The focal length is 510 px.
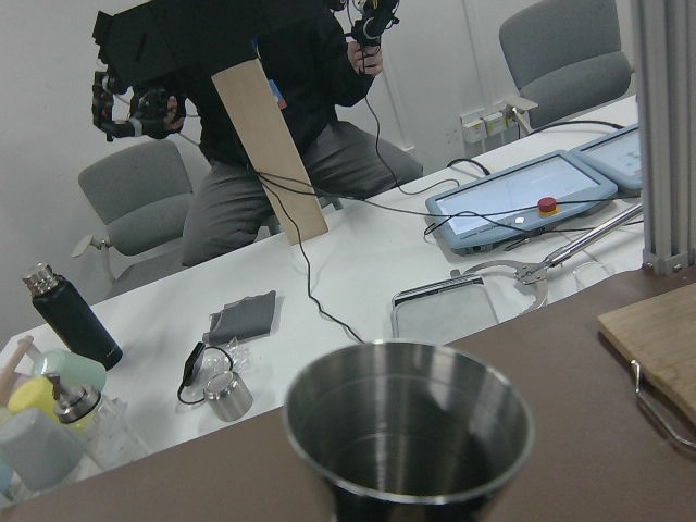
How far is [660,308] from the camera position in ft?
1.60

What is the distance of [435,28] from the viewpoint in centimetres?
222.8

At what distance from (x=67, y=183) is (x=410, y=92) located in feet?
5.18

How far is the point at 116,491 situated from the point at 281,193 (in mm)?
670

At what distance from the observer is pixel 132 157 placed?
6.812 feet

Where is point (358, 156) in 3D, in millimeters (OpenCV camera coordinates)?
(26, -284, 1329)

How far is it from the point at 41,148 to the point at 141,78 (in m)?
1.51

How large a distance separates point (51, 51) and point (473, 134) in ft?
6.04

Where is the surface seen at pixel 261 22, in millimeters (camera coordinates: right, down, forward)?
(-158, -440, 920)

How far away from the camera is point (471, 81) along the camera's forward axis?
2.36m

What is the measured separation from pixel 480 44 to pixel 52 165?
76.97 inches

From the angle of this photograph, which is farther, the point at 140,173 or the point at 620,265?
the point at 140,173

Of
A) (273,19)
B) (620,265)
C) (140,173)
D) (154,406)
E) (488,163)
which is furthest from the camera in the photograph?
(140,173)

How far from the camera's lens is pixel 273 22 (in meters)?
0.92

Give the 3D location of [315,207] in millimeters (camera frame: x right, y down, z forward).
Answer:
(-71, -124, 1101)

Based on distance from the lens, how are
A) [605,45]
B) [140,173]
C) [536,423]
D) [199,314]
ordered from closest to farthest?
[536,423]
[199,314]
[605,45]
[140,173]

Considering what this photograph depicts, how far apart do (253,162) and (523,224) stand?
0.54m

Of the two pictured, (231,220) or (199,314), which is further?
(231,220)

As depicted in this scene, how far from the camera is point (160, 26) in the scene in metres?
0.90

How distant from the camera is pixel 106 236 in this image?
7.541 ft

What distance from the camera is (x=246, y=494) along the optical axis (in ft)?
1.59

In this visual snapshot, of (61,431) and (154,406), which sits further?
(154,406)

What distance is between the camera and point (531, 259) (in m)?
0.80
